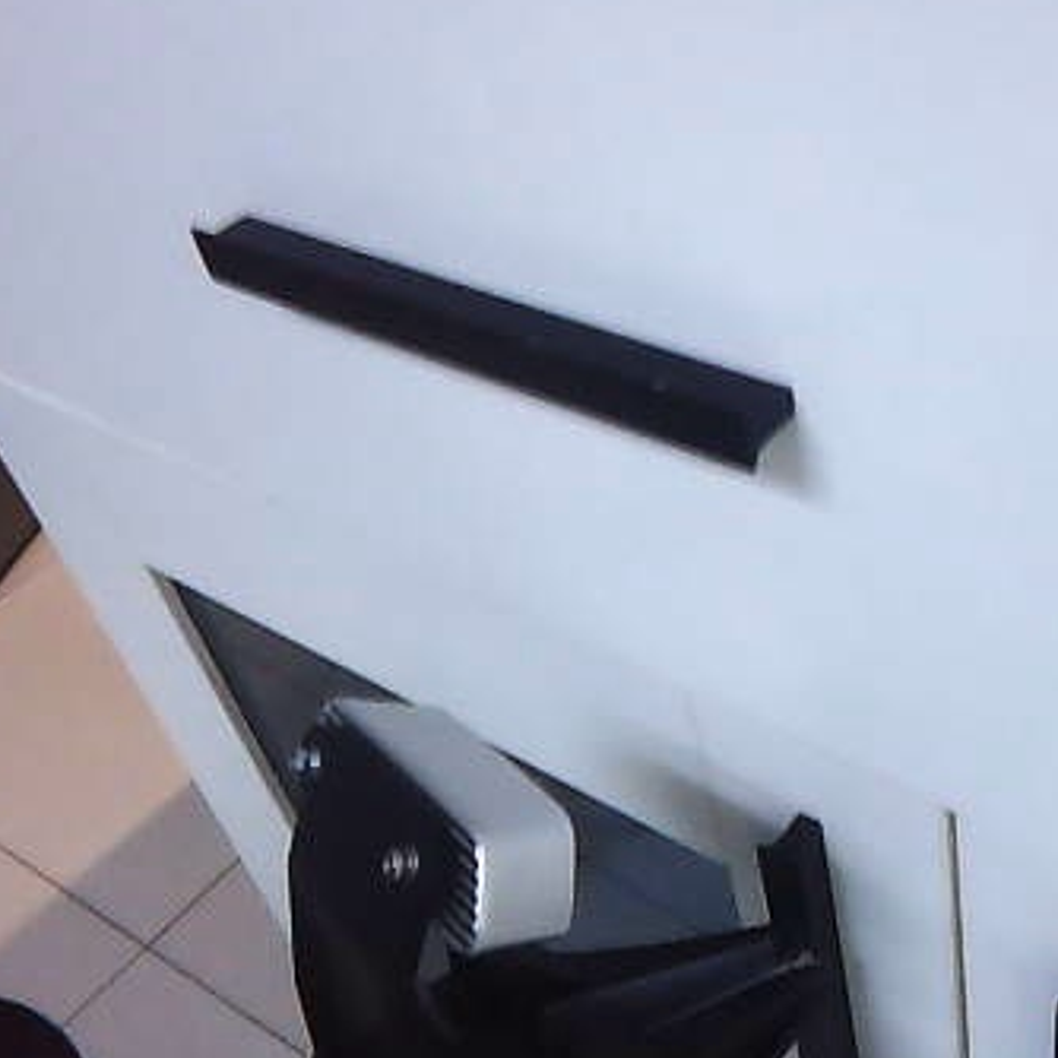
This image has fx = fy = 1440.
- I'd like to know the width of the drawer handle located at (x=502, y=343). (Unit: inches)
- 0.6 inches
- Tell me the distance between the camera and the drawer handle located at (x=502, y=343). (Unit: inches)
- 10.6 inches
